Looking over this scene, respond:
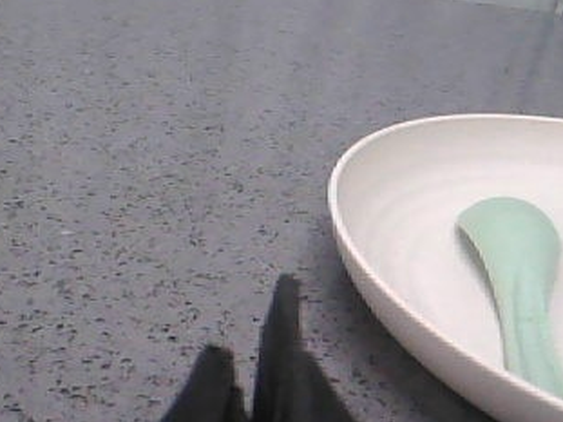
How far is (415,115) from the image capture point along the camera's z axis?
0.471 meters

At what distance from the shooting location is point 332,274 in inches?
12.09

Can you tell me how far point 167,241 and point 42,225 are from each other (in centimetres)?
4.4

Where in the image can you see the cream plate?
(408, 296)

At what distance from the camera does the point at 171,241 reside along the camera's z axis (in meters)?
0.311

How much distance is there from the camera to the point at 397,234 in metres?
0.329

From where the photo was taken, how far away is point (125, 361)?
0.808ft

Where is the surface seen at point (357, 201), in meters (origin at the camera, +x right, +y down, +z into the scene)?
(0.027, -0.003, 0.319)

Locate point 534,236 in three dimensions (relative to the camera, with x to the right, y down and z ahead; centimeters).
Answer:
(9.1, 0.9, 32.3)

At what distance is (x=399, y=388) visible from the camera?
0.253 meters

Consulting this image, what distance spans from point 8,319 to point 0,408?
39 mm

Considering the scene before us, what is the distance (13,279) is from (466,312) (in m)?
0.146

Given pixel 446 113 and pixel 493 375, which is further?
pixel 446 113

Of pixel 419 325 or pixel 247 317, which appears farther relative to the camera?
pixel 247 317

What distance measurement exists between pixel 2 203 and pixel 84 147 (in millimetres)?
63

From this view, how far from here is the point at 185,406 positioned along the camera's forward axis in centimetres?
10.3

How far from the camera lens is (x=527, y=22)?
71.2 cm

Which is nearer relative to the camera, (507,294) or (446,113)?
(507,294)

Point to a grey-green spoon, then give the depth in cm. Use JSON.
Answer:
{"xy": [520, 281], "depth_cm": 30.4}
